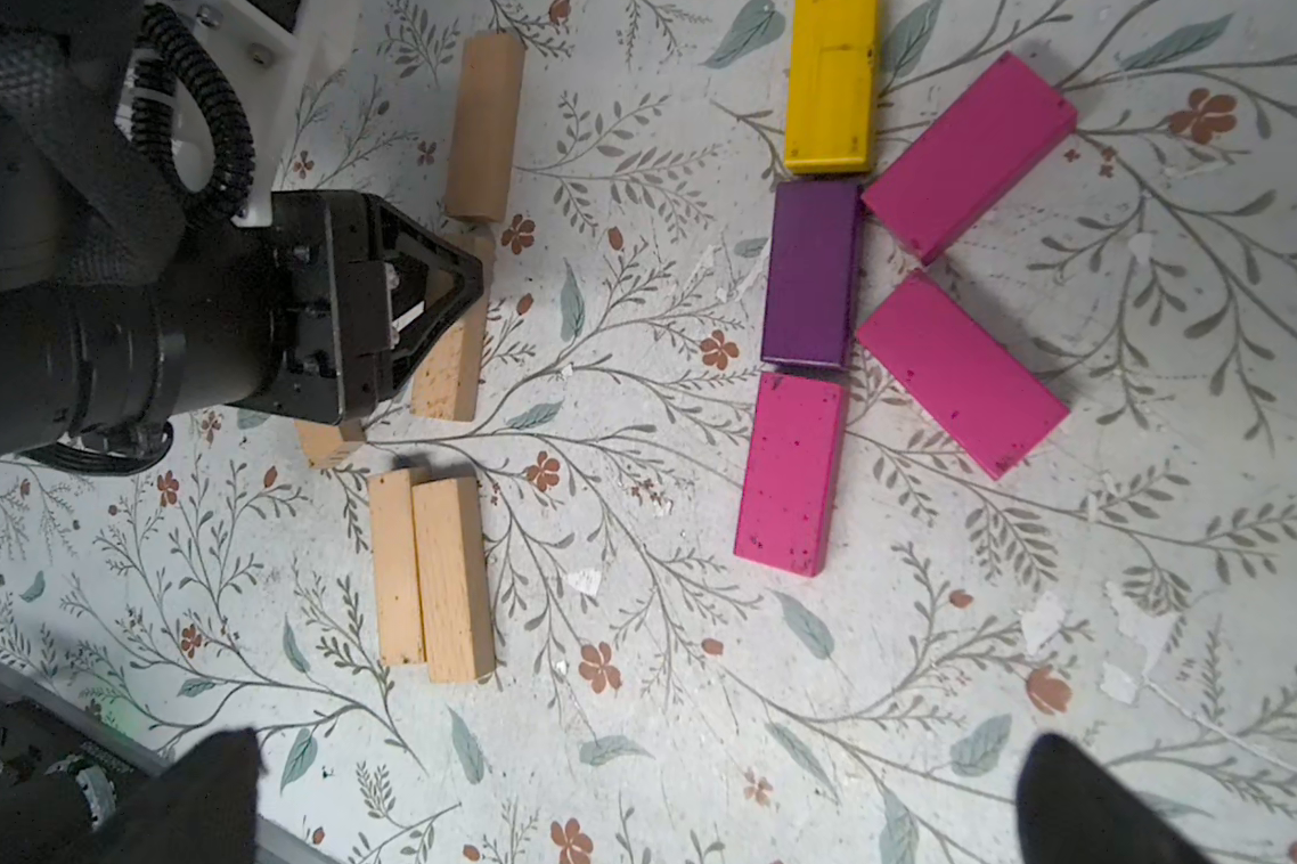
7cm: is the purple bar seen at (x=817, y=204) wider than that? No
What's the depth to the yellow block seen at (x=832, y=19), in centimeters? About 26.7cm
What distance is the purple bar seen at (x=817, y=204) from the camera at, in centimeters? About 26.3cm
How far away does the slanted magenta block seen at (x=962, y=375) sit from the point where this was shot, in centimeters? About 23.7cm
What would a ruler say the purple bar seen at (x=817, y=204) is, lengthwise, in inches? About 2.4in
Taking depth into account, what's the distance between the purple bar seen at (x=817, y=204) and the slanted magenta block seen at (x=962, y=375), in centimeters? About 7.1cm
